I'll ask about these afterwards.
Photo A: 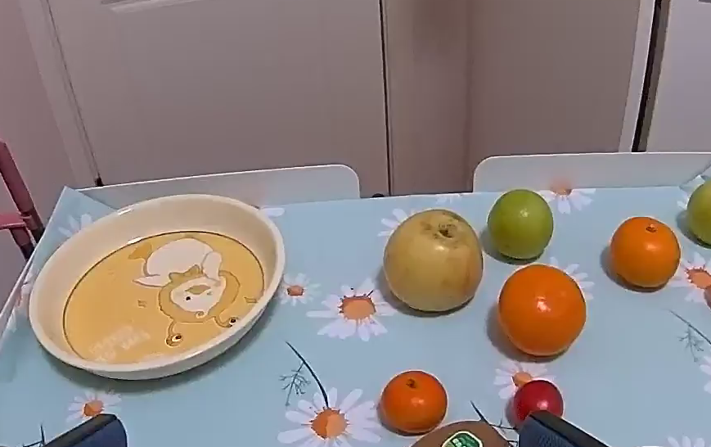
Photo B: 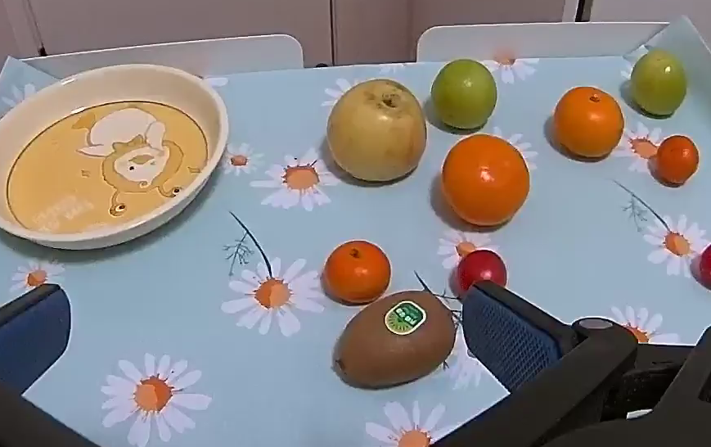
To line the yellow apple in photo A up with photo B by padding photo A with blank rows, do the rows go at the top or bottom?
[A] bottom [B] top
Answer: [A] bottom
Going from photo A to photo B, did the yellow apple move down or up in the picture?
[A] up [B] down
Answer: [A] up
